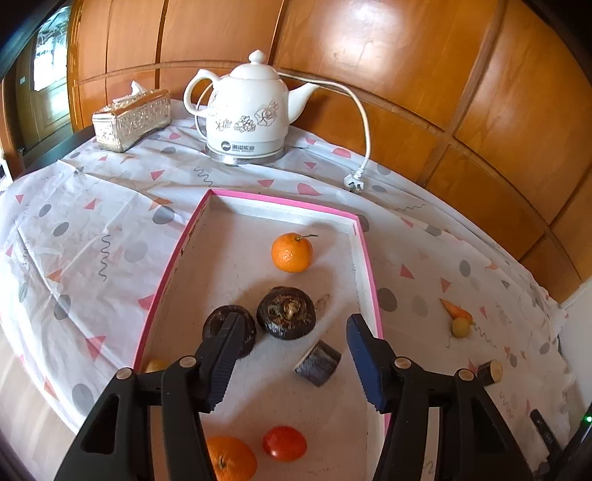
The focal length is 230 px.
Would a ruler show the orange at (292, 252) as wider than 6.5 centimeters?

No

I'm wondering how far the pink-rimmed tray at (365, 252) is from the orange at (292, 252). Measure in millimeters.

80 millimeters

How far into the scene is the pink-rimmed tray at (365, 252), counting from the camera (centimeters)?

23.5 centimeters

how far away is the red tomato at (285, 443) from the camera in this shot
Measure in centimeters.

11.3 centimeters

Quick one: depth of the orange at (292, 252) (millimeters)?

211 millimeters

